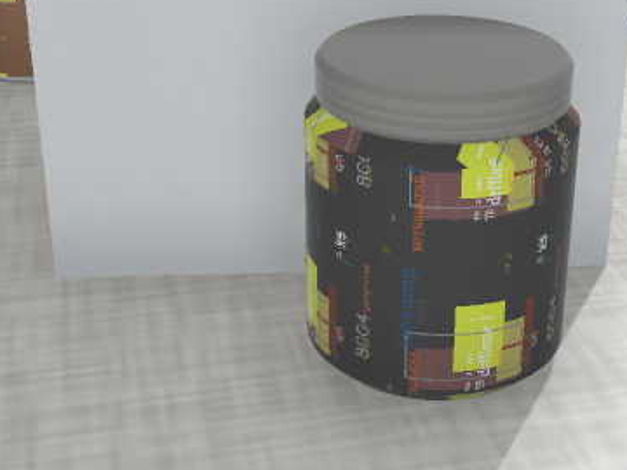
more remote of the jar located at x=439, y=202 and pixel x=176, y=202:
Pixel x=176, y=202
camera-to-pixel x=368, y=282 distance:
13.9in
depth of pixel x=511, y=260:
13.6in
